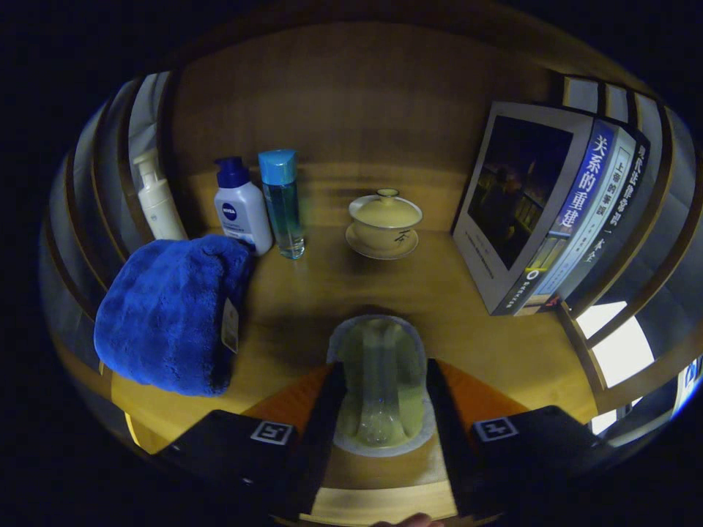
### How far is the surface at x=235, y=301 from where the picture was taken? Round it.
21 centimeters

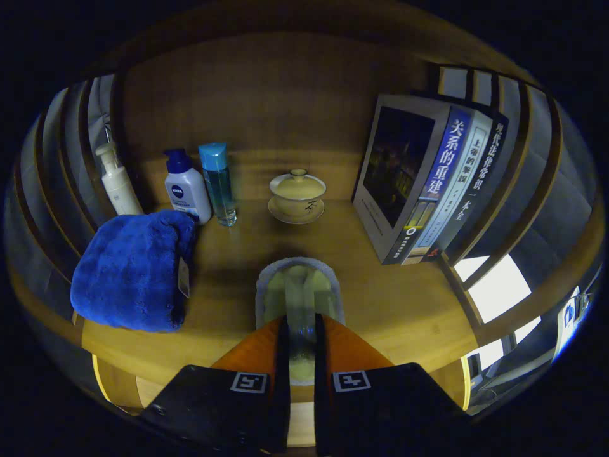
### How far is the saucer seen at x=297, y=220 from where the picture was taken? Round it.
31 centimeters

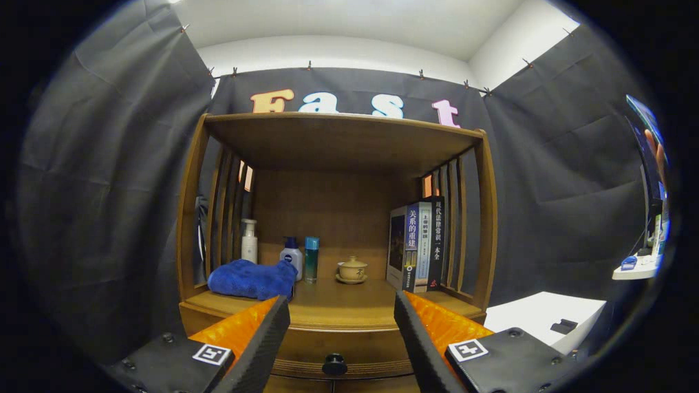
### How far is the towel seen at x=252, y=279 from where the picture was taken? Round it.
37 centimeters

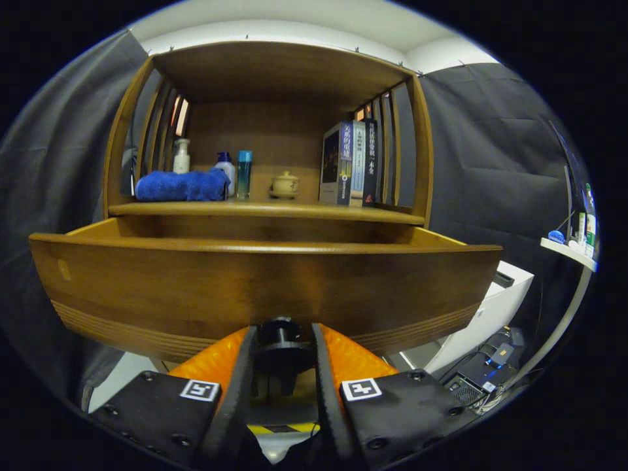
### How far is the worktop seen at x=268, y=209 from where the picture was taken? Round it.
29 centimeters

